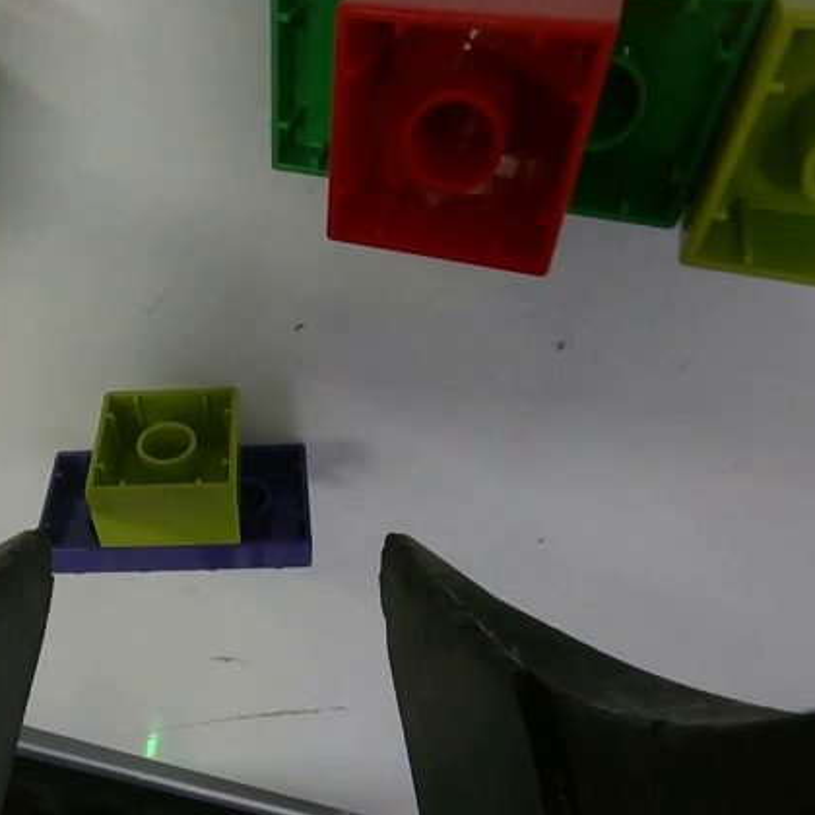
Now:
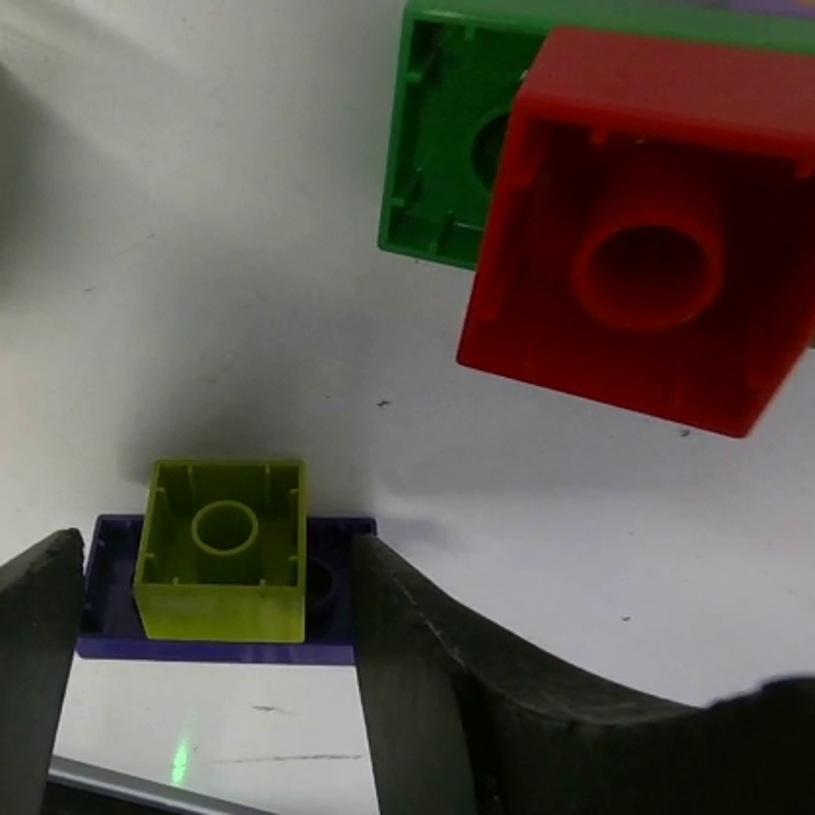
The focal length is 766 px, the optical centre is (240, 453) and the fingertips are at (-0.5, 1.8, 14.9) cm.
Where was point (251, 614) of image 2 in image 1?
[191, 520]
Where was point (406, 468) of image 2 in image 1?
[325, 393]
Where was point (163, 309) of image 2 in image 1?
[103, 245]
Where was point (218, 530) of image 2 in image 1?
[161, 445]
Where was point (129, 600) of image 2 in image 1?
[86, 522]
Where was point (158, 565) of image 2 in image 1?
[107, 475]
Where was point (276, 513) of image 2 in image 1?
[215, 442]
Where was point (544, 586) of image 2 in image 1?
[462, 509]
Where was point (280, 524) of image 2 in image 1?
[217, 445]
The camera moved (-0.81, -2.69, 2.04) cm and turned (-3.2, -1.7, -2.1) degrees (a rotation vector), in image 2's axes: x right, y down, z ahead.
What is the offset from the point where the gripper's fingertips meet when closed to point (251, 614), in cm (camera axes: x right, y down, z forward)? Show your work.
Match in image 1: (191, 520)
Lens distortion: small
Corrected for the turn = (191, 520) rotated by (3.2, 1.7, 2.1) degrees = (212, 476)
Shift in y = 476 − 614 = -138 px
Pixels from centre = 476 − 453 = 23 px
Depth = (focal length × move down − pixels from centre × move ahead) / shift = (766 × (-2.69) − 23 × 2.04) / (-138) = (-2060.54 − 46.92) / (-138) = -2107.46 / (-138) = 15.3 cm
Right of the camera = (x − centre x) × depth / focal length = (251 − 240) × 15.3 / 766 = 0.2 cm
Down from the camera = (y − centre y) × depth / focal length = (614 − 453) × 15.3 / 766 = 3.2 cm
Offset = (right, down, depth) − fingertips = (0.2, 3.2, 15.3) − (-0.5, 1.8, 14.9) = (0.7, 1.4, 0.4) cm
Is that point where the fingertips would close? maybe
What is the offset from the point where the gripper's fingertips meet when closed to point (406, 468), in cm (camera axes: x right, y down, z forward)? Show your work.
Match in image 1: (325, 393)
Lens distortion: small
Corrected for the turn = (325, 393) rotated by (3.2, 1.7, 2.1) degrees = (352, 353)
Shift in y = 353 − 468 = -115 px
Pixels from centre = 353 − 453 = -100 px
Depth = (focal length × move down − pixels from centre × move ahead) / shift = (766 × (-2.69) − (-100) × 2.04) / (-115) = (-2060.54 − (-204)) / (-115) = -1856.54 / (-115) = 16.1 cm
Right of the camera = (x − centre x) × depth / focal length = (406 − 240) × 16.1 / 766 = 3.5 cm
Down from the camera = (y − centre y) × depth / focal length = (468 − 453) × 16.1 / 766 = 0.3 cm
Offset = (right, down, depth) − fingertips = (3.5, 0.3, 16.1) − (-0.5, 1.8, 14.9) = (4.0, -1.5, 1.2) cm
Is that point where the fingertips would close? no
